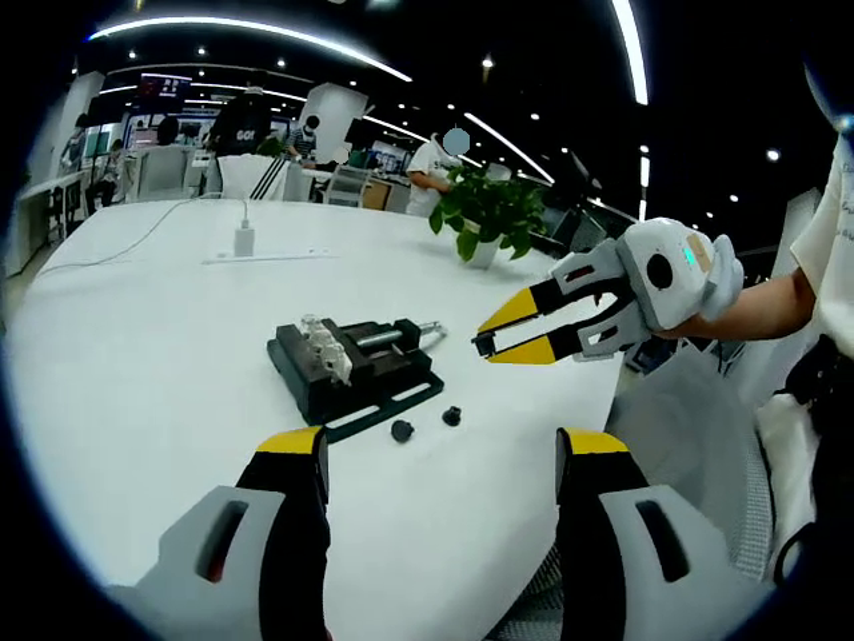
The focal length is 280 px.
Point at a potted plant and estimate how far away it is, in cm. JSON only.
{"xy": [494, 214], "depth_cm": 74.8}
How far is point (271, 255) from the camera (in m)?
0.464
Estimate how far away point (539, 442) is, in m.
0.264
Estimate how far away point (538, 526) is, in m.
0.169
